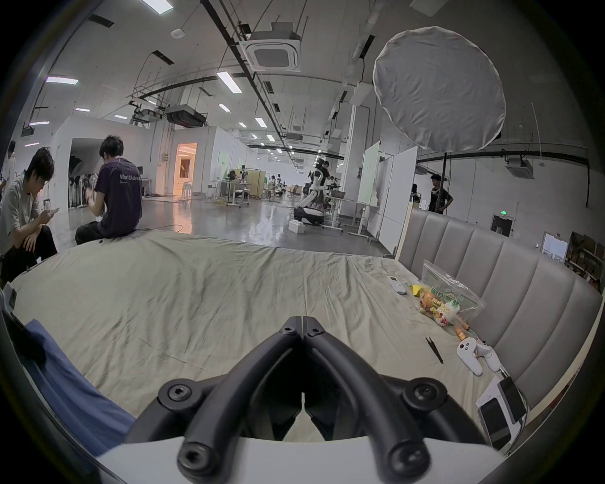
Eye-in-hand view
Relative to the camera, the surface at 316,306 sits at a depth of 0.5 meters.
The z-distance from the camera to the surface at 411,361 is 0.3 meters.
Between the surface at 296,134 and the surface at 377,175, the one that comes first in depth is the surface at 377,175.
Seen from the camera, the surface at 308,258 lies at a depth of 0.9 meters.
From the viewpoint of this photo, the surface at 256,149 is 6.6 meters away.
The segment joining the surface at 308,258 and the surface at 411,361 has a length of 0.7 meters.
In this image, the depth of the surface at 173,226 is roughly 2.7 meters.
